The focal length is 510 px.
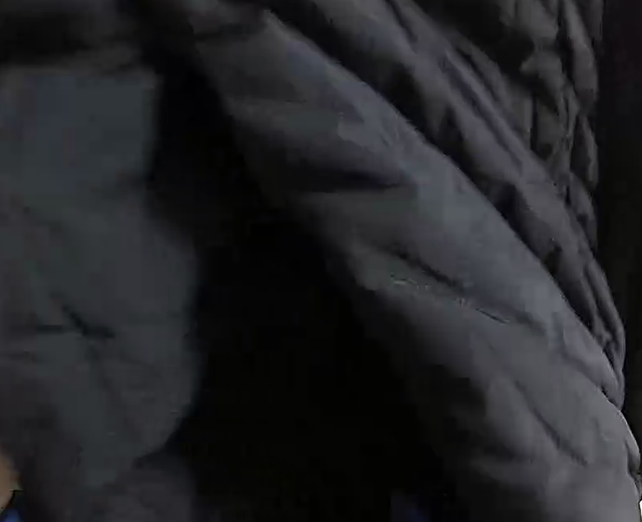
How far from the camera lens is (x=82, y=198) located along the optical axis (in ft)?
0.249

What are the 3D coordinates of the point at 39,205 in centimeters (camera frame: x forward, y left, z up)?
(7.2, 4.4, 1.0)

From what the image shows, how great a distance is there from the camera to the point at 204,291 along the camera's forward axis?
3.47 inches

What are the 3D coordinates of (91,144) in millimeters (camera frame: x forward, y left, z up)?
(77, 37, 21)

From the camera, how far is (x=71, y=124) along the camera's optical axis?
76 mm

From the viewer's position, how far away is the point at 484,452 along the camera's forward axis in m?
0.075

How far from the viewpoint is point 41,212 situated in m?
0.072

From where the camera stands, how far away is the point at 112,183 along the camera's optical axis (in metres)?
0.079

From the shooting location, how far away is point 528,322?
8.2 centimetres

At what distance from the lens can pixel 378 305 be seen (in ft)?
0.250

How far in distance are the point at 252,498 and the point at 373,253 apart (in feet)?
0.187

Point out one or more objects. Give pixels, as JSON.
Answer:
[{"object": "black quilted jacket", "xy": [303, 170]}]
